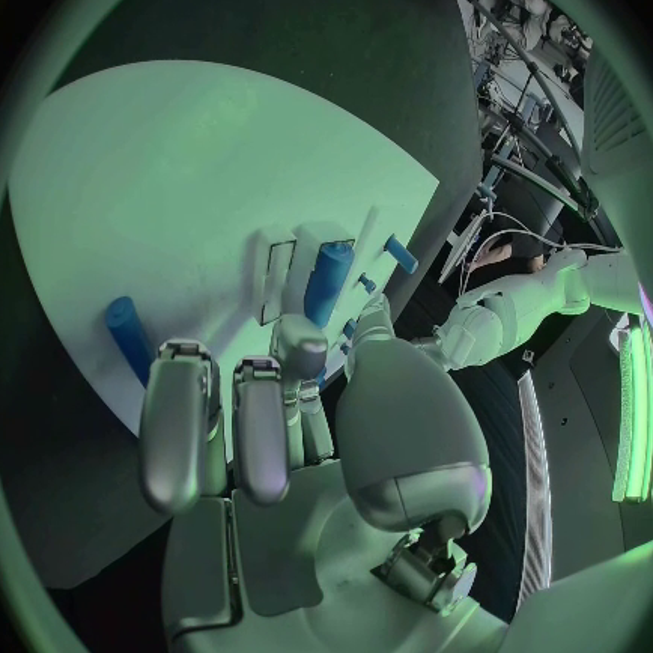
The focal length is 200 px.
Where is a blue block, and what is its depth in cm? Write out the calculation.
Pixel: (328, 280)
Edges: (311, 275), (342, 287)
Size in the image = sqrt((342 - 311)^2 + (287 - 275)^2) = 33 px
Physical size: about 2.5 cm
Depth = focal length * physical size / size in the image = 200 * 2.5 / 33 = 15.2 cm
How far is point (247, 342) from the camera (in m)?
0.160
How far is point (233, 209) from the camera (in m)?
0.086
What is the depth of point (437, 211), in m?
0.330
